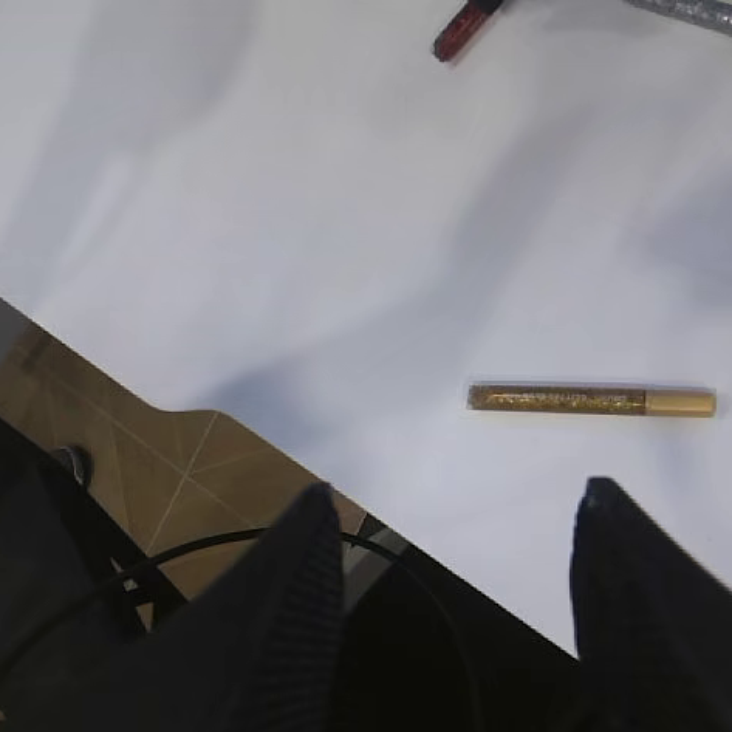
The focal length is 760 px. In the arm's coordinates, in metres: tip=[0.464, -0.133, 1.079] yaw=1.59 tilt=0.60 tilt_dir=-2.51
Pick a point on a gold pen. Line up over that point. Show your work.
Gold pen: at (591, 401)
Going straight down, the gripper lands at: (647, 416)
Gap right in the picture ≈ -0.028 m
Gap up in the picture ≈ 0.008 m
Picture right, in the arm's axes = (cos(yaw), sin(yaw)) = (cos(1.59), sin(1.59)) = (-0.019, 1.000)
Picture up, in the arm's axes = (-sin(yaw), cos(yaw)) = (-1.000, -0.019)
Move = gap right × picture right + gap up × picture up = -0.028 × (-0.019, 1.000) + 0.008 × (-1.000, -0.019) = (-0.007, -0.028) m
Goal = tip + move = (0.464, -0.133) + (-0.007, -0.028) = (0.457, -0.161) m
Length of the move = √((-0.007)² + (-0.028)²) = 0.029 m
Lined up to begin with (within 0.02 m)? 0.029 ≥ 0.02, so no
